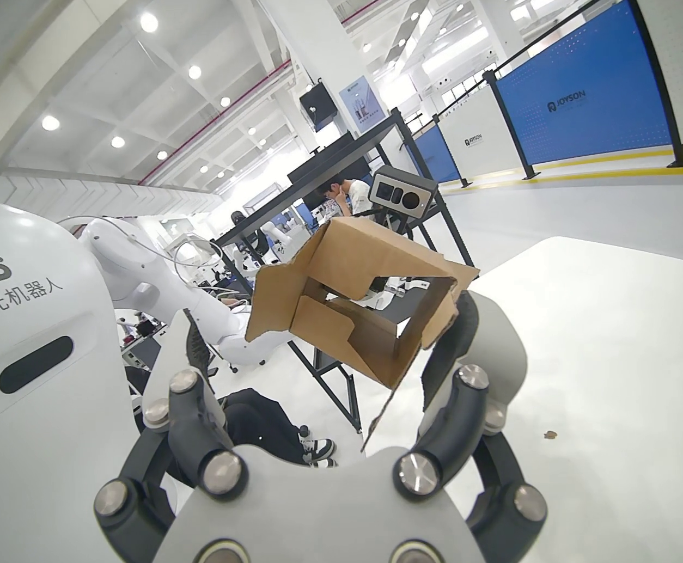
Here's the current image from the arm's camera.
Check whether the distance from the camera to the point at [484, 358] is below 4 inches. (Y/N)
Y
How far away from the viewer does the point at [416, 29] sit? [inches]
198.8 inches, roughly.
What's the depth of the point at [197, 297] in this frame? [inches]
It's roughly 19.0 inches from the lens.
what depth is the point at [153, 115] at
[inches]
The point at [153, 115] sits about 150.6 inches away.
